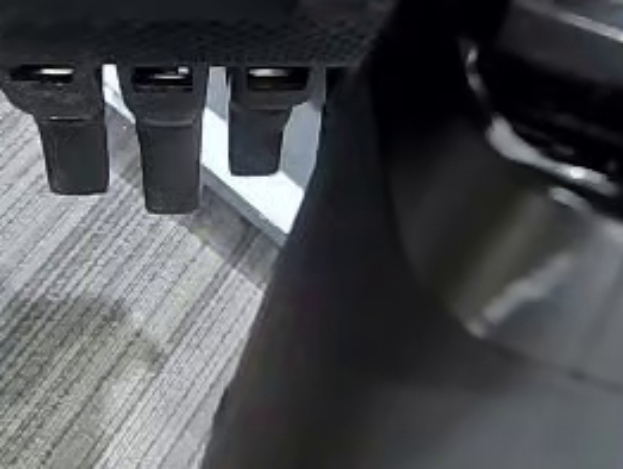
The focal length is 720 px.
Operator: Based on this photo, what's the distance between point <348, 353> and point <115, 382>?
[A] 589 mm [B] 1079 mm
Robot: A
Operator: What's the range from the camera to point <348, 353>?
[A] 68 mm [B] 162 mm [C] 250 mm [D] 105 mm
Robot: A
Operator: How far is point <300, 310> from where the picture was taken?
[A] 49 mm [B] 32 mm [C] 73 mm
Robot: C
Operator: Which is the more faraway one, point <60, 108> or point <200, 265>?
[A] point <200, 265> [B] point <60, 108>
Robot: A
